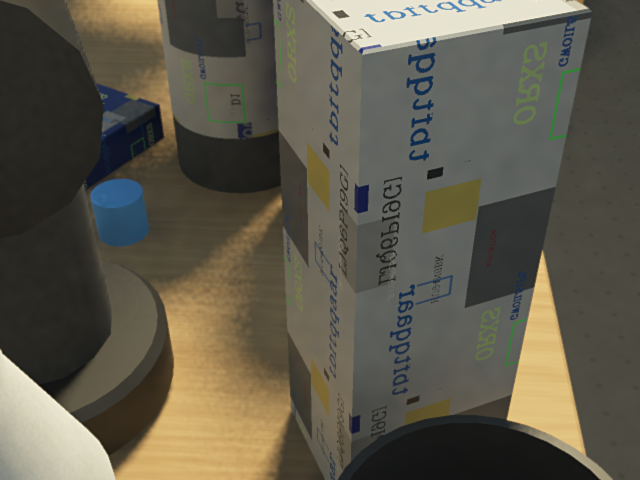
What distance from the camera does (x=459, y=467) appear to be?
0.258 metres

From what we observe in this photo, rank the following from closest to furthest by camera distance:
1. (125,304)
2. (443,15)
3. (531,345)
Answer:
1. (443,15)
2. (125,304)
3. (531,345)

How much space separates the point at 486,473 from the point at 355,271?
3.10 inches

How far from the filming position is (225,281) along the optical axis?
1.468 feet

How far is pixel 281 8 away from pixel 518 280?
0.390ft

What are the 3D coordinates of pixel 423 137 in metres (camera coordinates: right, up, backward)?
(0.028, 0.028, -0.223)

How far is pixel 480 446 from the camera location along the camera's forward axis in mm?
251

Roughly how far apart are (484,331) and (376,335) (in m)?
0.045

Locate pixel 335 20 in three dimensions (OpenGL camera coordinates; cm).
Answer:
(0.4, 5.8, -21.4)

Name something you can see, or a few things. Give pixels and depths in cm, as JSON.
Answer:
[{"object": "cap", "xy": [120, 212], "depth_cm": 45.8}]

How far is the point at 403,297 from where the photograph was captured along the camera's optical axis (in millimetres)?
258

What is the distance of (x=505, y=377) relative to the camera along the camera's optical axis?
0.307m

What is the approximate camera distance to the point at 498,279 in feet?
0.890

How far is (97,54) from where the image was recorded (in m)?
0.674

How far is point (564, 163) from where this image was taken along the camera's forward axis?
1.646 m

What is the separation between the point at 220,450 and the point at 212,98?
0.693 ft

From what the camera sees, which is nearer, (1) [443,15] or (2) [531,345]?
(1) [443,15]

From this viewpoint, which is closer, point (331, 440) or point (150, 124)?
point (331, 440)
